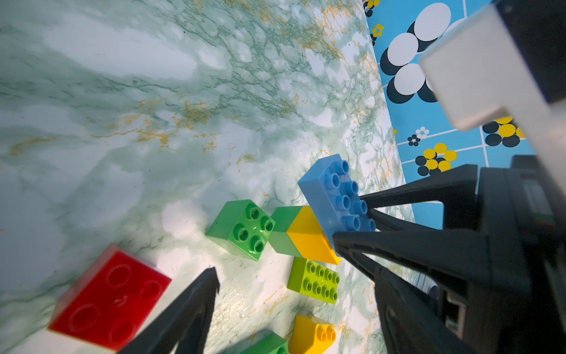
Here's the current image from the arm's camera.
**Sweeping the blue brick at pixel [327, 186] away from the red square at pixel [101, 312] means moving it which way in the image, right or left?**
right

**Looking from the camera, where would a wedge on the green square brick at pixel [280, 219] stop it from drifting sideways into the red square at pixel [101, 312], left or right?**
left

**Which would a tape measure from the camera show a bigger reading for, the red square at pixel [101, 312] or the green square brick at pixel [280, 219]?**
the green square brick

